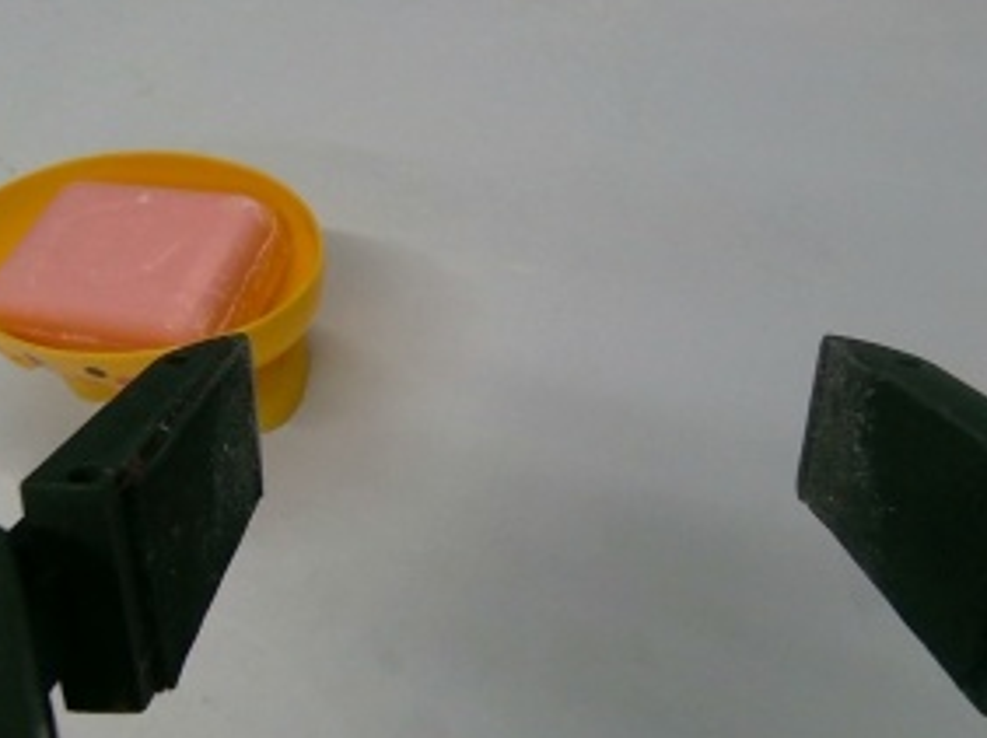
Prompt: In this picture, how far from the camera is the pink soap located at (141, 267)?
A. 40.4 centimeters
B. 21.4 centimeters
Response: B

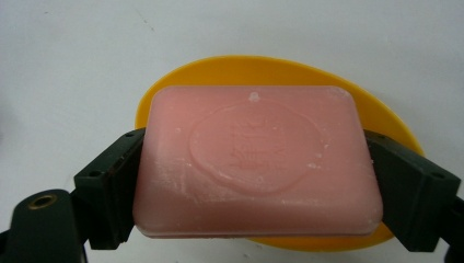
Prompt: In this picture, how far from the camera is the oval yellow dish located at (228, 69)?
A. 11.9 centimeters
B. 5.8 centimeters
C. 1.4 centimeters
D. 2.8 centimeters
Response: A

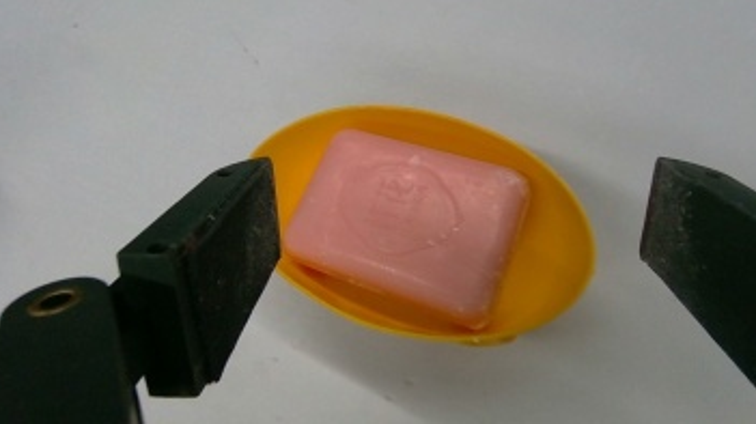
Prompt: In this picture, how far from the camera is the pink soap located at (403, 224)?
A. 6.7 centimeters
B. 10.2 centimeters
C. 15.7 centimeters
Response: C

